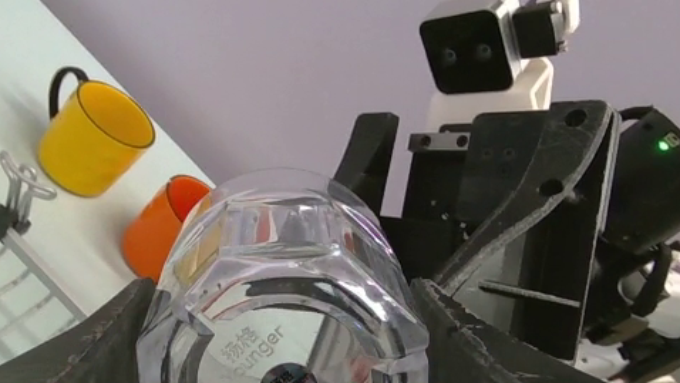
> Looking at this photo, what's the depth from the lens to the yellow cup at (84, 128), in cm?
51.4 centimeters
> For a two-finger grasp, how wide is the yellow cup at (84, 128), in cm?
9.2 centimeters
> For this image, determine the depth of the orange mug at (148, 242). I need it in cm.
53.9 centimeters
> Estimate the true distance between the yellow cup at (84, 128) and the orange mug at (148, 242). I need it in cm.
12.1 centimeters
